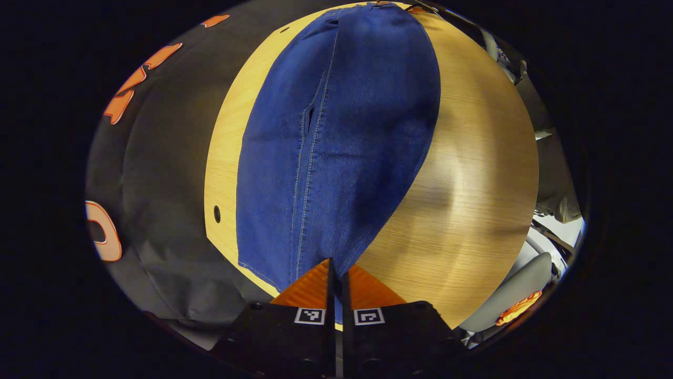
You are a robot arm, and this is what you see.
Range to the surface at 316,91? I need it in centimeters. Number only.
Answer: 12.2
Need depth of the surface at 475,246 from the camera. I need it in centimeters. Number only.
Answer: 8.9
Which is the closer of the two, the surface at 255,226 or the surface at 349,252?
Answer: surface at 349,252
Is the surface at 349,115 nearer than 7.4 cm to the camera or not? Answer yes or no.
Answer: No.
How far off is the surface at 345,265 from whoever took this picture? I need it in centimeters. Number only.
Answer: 10.8
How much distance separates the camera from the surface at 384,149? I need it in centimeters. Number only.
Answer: 10.5
